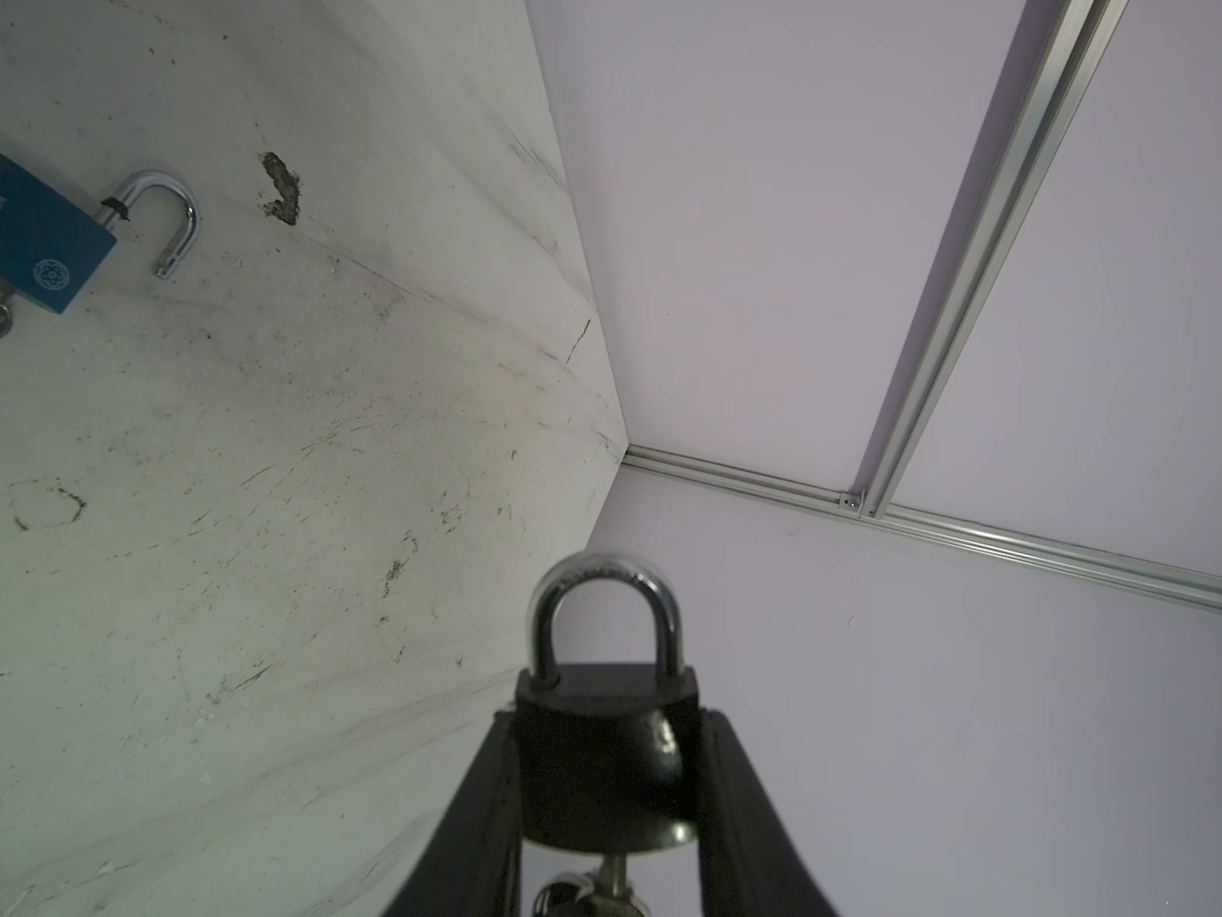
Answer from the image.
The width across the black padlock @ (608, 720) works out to 31 mm.
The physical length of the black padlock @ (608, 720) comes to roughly 47 mm.
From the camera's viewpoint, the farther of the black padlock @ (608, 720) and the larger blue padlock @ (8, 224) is the larger blue padlock.
